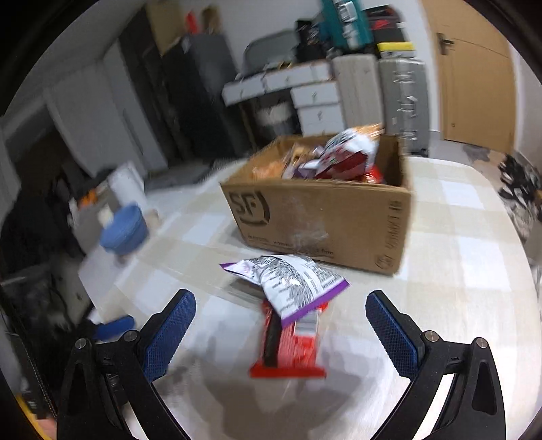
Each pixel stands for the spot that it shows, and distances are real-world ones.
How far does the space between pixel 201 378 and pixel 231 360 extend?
0.046 metres

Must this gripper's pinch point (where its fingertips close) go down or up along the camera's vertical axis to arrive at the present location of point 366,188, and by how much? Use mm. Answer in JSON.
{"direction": "up", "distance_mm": 74}

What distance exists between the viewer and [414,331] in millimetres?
64

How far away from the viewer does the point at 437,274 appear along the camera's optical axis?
19.0cm

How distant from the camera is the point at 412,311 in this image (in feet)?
0.572

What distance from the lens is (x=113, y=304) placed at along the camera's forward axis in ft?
1.043

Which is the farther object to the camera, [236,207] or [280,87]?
[280,87]

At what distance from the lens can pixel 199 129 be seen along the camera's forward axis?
2.025 m

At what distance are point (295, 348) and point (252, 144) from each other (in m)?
2.234

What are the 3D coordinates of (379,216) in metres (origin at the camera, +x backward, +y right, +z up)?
(-0.166, 0.086, 0.015)

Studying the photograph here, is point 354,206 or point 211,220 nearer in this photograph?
point 354,206

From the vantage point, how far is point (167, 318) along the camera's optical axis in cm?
7.3

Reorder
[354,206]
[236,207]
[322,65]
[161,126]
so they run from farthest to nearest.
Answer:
[161,126], [322,65], [236,207], [354,206]

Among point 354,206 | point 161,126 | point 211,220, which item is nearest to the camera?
point 354,206

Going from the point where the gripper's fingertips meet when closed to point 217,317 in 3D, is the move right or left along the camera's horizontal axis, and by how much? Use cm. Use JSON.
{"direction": "left", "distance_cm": 8.2}

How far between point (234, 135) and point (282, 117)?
1.921ft

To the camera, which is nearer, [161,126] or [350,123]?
[350,123]

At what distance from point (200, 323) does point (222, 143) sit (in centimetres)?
215.7

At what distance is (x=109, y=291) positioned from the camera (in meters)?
0.354

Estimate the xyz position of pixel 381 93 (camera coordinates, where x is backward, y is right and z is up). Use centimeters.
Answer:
(-111.8, 72.5, 101.5)

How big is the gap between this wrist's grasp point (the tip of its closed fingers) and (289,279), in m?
0.055

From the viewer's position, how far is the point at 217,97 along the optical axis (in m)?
1.678

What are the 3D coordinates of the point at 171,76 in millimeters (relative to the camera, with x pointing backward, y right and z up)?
(-1564, -1217, 1760)

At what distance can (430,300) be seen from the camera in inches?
6.84

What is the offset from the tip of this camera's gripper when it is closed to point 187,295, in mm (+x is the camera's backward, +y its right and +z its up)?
(37, -47, 6)

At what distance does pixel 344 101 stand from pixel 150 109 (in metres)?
2.492

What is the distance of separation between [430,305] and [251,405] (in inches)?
8.28
